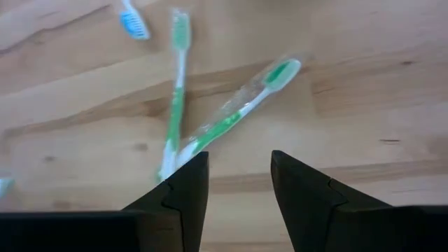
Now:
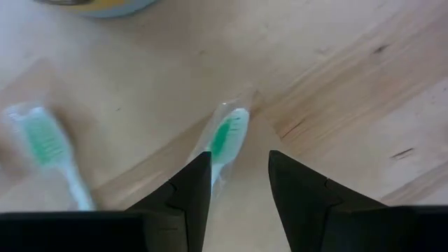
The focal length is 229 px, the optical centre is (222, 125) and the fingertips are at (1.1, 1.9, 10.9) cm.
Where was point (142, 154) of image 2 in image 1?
[225, 66]
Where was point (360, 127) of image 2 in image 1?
[369, 110]
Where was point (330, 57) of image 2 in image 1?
[371, 54]
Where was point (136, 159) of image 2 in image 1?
[220, 68]
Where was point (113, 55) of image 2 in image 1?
out of view
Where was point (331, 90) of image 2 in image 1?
[361, 77]
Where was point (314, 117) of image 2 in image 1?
[341, 89]
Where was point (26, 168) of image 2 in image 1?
[165, 45]
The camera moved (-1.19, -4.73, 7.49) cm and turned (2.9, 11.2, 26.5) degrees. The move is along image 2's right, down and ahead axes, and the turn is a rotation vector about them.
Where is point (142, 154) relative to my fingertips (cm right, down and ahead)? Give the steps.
Same point in image 1: (225, 66)
Lens distortion: small
Corrected for the turn = (225, 66) rotated by (-2.9, -11.2, -26.5) degrees = (157, 92)
Disparity in y = 92 - 154 = -62 px
Pixels from centre = 92 - 125 = -33 px
Depth = (focal length * move down - pixels from centre * move ahead) / disparity = (229 * (-4.73) - (-33) * 7.49) / (-62) = (-1083.17 - (-247.17)) / (-62) = -836 / (-62) = 13.5 cm
Right of the camera = (x - centre x) * depth / focal length = (142 - 222) * 13.5 / 229 = -4.7 cm
Down from the camera = (y - centre y) * depth / focal length = (154 - 125) * 13.5 / 229 = 1.7 cm
Offset = (right, down, depth) - fingertips = (-4.7, 1.7, 13.5) - (1.1, 1.9, 10.9) = (-5.8, -0.2, 2.6) cm
Between the fingers? no
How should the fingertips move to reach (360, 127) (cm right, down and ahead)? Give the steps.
Same point in image 1: (369, 110)
Lens distortion: small
Corrected for the turn = (369, 110) rotated by (-2.9, -11.2, -26.5) degrees = (296, 74)
Disparity in x = 296 - 360 = -64 px
Pixels from centre = 296 - 222 = 74 px
Depth = (focal length * move right - pixels from centre * move ahead) / disparity = (229 * (-1.19) - 74 * 7.49) / (-64) = (-272.51 - 554.26) / (-64) = -826.77 / (-64) = 12.9 cm
Right of the camera = (x - centre x) * depth / focal length = (360 - 222) * 12.9 / 229 = 7.8 cm
Down from the camera = (y - centre y) * depth / focal length = (127 - 125) * 12.9 / 229 = 0.1 cm
Offset = (right, down, depth) - fingertips = (7.8, 0.1, 12.9) - (1.1, 1.9, 10.9) = (6.7, -1.8, 2.0) cm
Between the fingers? no
